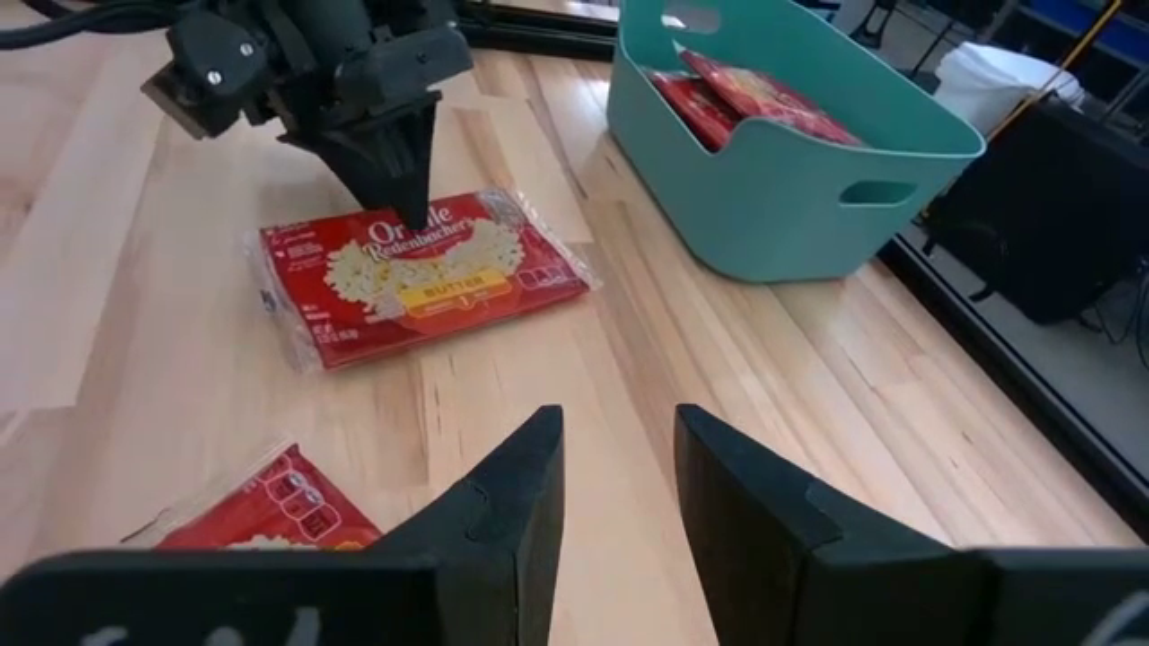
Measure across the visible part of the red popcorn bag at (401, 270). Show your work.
Actual size ~ 17.1 cm
Edge pixels: (267, 307), (546, 231)
Size in the image = sqrt((546 - 267)**2 + (307 - 231)**2) = 289 px
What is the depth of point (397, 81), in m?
0.245
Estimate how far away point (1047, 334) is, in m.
1.946
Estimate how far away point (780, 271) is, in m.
0.404
